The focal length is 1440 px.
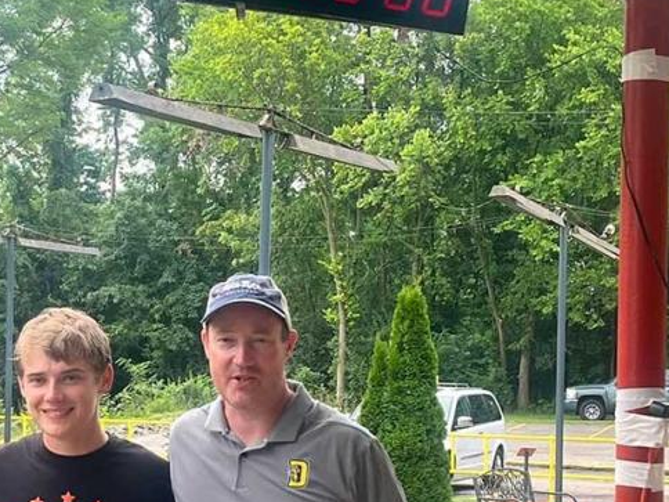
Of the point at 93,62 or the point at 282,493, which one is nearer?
the point at 282,493

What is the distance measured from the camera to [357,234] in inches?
1477

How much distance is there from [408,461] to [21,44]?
1254 inches

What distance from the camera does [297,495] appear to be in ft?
9.09

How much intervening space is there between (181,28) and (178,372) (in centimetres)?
1294

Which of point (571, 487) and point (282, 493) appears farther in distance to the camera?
point (571, 487)

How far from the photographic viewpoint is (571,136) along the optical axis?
116 feet

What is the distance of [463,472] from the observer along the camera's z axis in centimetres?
1997

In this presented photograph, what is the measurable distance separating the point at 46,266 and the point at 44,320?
3648cm

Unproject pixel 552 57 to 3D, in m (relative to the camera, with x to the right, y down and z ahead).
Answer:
(5.08, -4.53, 35.07)

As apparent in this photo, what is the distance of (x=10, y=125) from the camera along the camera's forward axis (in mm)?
41321

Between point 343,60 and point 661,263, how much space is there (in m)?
32.7

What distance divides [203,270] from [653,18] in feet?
115

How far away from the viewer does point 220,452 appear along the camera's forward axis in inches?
112

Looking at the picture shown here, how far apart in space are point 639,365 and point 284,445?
45.4 inches

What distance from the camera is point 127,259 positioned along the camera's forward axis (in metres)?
38.3

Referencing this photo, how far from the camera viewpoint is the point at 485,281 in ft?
125

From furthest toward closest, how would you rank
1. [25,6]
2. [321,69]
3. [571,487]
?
[25,6]
[321,69]
[571,487]

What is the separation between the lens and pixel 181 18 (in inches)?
1746

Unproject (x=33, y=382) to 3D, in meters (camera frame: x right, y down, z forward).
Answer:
(-0.58, 0.25, 2.74)

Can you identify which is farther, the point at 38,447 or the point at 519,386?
the point at 519,386

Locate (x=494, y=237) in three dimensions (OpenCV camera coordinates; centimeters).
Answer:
(414, -33, 3834)

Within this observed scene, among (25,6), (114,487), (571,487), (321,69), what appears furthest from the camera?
(25,6)
